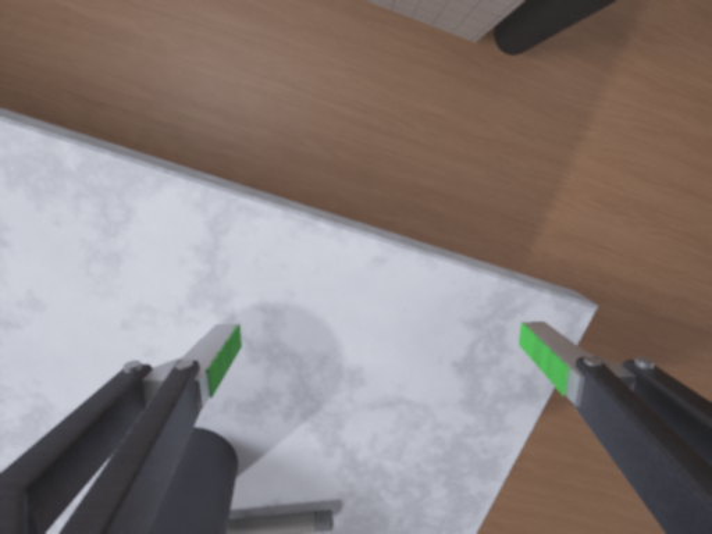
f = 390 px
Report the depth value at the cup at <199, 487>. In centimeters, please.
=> 21.7 cm
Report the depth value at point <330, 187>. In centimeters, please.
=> 90.1 cm
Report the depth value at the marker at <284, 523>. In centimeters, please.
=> 27.4 cm
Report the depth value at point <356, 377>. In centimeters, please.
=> 25.3 cm
